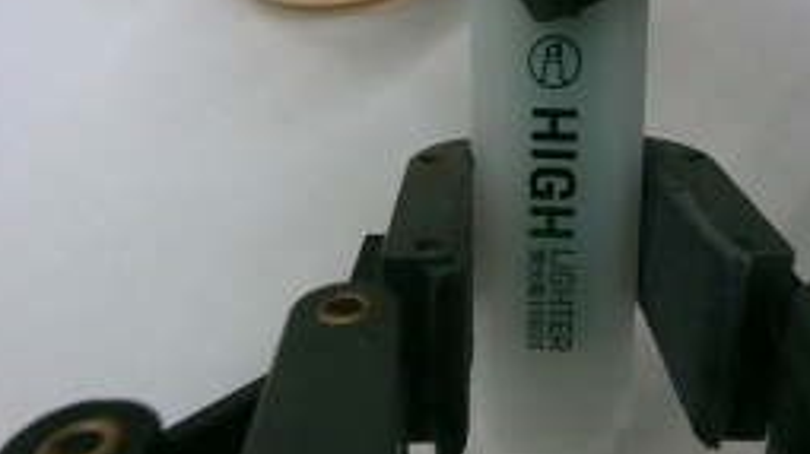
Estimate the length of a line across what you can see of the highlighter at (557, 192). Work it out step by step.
True span: about 2.3 cm
Opposite edges: (474, 192), (640, 192)
Apparent span = 640 - 474 = 166 px
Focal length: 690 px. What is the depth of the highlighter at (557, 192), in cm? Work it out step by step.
Depth = focal length * true span / apparent span = 690 * 2.3 / 166 = 9.6 cm
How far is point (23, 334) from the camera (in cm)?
17.2
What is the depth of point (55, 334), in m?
0.171
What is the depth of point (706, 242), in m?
0.076
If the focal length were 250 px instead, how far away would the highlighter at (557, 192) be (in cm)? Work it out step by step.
Depth = focal length * true span / apparent span = 250 * 2.3 / 166 = 3.5 cm
